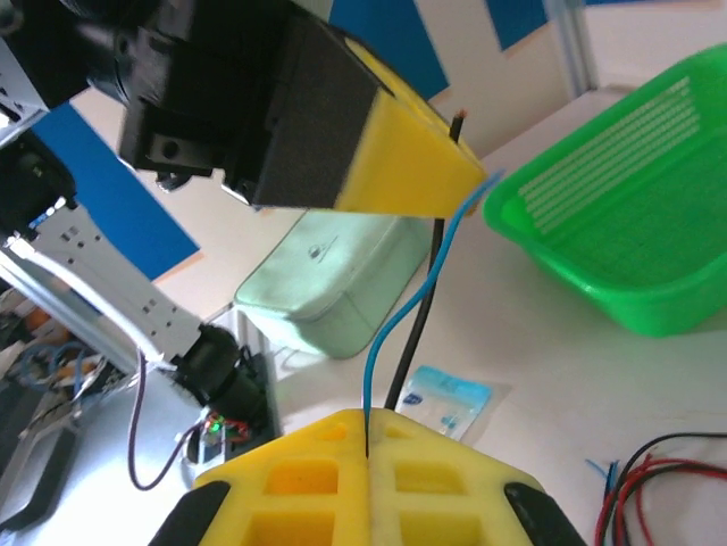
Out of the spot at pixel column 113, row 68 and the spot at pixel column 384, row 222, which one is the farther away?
the spot at pixel column 384, row 222
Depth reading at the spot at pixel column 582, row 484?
0.346 m
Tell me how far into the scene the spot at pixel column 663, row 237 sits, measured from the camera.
0.476 m
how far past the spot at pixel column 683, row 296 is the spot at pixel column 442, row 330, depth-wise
0.224 m
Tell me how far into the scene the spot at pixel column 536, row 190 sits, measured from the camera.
0.535 m
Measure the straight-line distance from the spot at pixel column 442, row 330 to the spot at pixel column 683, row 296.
0.267 m
